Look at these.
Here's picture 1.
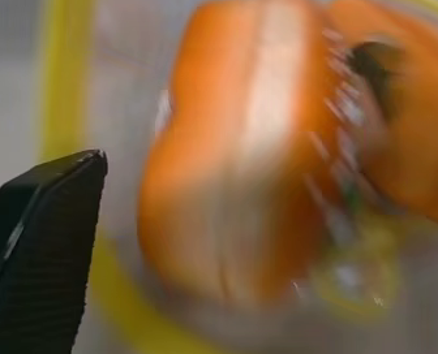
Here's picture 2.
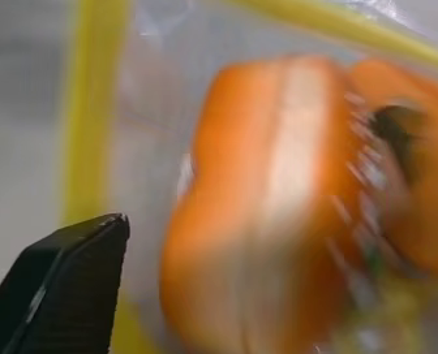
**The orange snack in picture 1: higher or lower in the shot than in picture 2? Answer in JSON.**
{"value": "higher"}

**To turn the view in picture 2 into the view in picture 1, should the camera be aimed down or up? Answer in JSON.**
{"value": "down"}

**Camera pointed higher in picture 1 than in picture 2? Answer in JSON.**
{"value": "no"}

